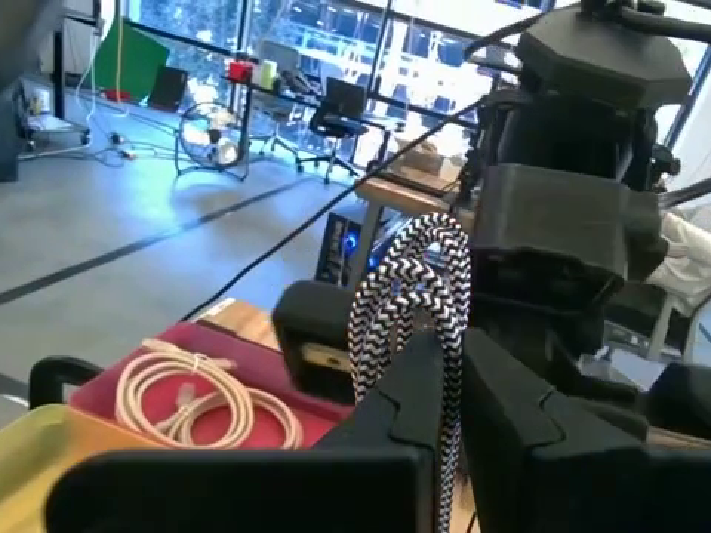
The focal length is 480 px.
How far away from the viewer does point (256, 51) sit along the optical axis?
182.82 inches

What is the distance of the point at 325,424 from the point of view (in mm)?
598

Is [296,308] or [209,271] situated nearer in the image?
[296,308]

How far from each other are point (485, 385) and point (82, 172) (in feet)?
13.577

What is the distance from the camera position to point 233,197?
12.596 feet

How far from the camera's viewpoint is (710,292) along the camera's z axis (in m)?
1.787

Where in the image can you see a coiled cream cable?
(196,393)

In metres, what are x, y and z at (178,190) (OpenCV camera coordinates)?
(-1.308, -0.569, 3.738)

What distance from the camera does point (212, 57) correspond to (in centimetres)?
474.0

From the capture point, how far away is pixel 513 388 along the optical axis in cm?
7.2

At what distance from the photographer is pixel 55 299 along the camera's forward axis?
7.294ft

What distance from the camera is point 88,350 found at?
1.961 metres

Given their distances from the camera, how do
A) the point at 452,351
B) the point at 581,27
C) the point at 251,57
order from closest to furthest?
the point at 452,351, the point at 581,27, the point at 251,57

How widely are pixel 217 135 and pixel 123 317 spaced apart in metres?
2.424

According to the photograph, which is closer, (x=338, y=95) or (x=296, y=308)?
(x=296, y=308)

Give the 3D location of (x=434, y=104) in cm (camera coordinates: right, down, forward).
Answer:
(71.4, -144.7, 424.2)

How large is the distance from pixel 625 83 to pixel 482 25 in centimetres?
443.8

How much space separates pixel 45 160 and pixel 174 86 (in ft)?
5.210
